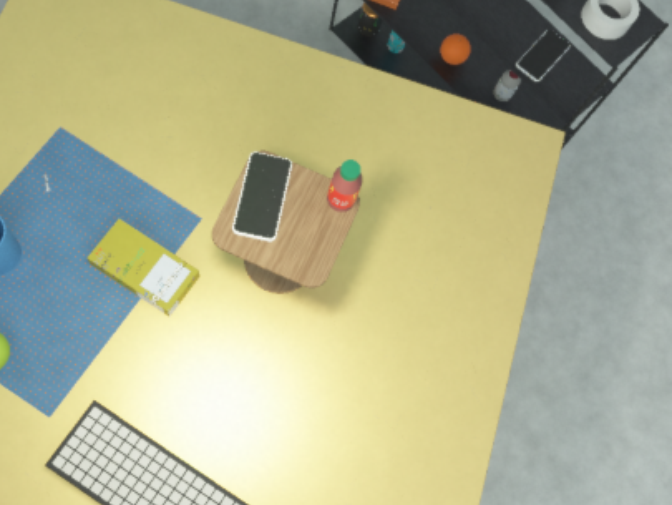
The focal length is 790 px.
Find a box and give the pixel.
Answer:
(143,266)

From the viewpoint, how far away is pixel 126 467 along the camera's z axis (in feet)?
4.223

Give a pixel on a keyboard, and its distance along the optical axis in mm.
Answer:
(158, 494), 1280 mm

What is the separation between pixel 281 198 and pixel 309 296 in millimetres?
248

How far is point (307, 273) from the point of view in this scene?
1237 mm

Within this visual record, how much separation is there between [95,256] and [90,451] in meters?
0.332

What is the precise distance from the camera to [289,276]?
4.039 ft

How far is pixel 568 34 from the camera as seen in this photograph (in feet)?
8.946

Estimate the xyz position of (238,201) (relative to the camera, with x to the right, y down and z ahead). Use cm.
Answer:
(-15.7, -8.0, 126.2)

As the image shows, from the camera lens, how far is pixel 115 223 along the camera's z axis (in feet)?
4.607

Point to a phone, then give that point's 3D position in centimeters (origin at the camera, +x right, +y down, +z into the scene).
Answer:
[262, 196], at (-11.7, -8.8, 126.2)

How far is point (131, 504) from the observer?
127.2 centimetres

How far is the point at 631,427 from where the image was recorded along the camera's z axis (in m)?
2.284

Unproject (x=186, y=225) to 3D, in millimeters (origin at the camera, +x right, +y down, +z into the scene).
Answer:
(-277, -50, 1461)

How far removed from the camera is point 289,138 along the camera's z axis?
1.549m
